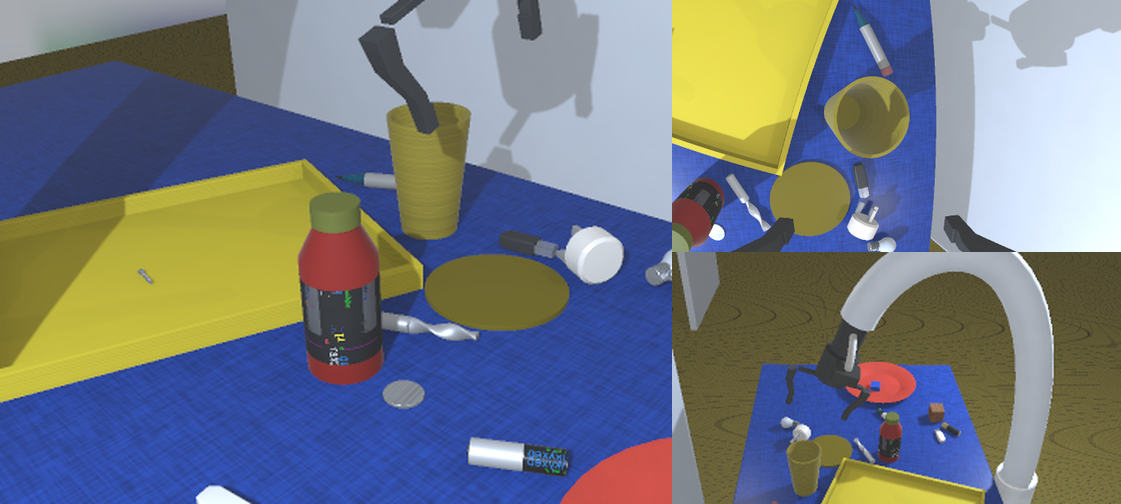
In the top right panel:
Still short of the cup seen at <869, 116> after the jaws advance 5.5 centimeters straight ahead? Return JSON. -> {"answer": true}
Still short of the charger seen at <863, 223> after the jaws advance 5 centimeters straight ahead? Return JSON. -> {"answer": true}
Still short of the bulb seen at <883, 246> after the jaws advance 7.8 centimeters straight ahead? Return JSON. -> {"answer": true}
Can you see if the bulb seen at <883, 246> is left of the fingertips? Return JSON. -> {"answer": false}
